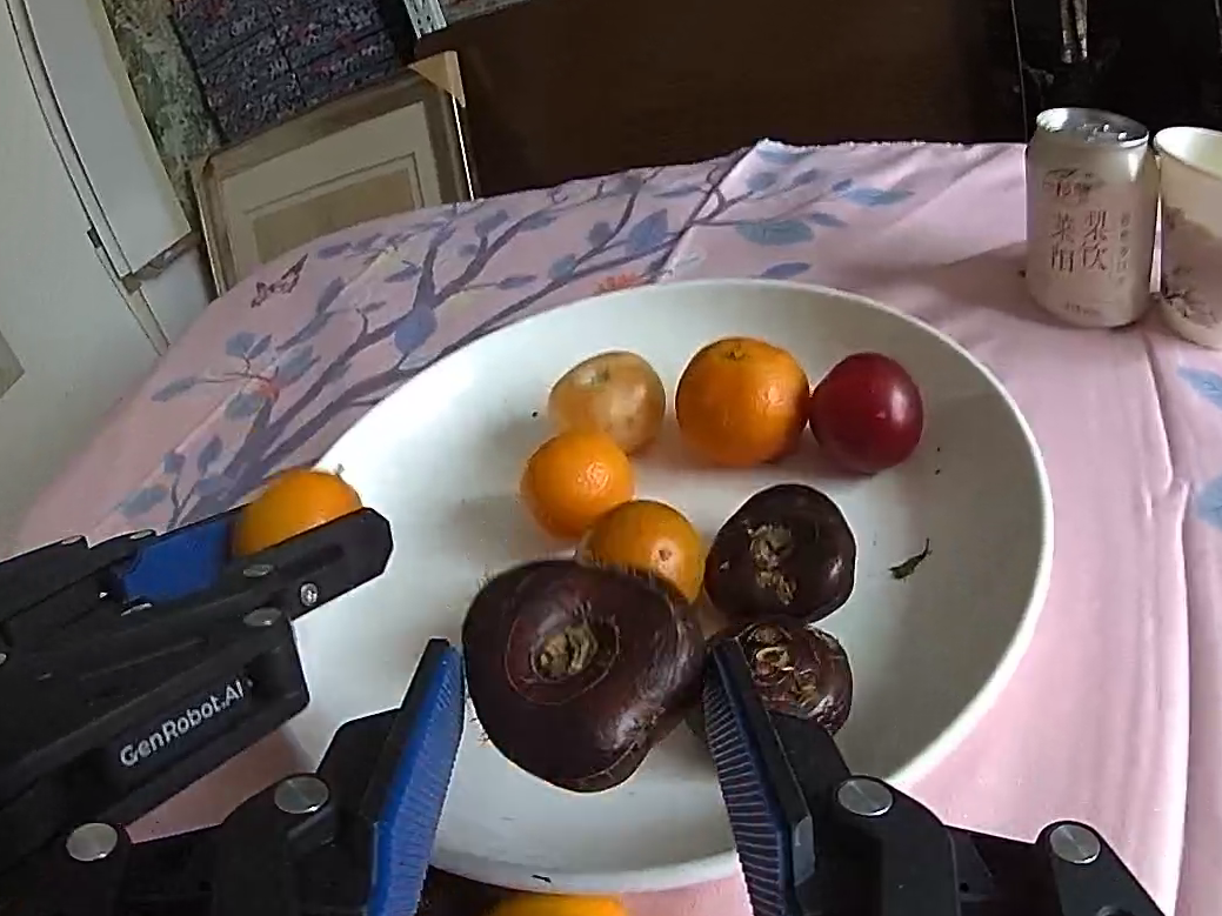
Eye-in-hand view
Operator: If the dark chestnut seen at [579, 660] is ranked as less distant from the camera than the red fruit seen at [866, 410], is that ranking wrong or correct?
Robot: correct
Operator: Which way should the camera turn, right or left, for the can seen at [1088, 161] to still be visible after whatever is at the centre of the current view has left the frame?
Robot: right
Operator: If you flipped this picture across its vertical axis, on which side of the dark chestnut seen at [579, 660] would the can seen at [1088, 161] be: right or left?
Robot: left
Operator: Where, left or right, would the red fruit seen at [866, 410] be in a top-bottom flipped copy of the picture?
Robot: right
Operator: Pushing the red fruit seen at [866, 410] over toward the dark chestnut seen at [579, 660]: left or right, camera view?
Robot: left
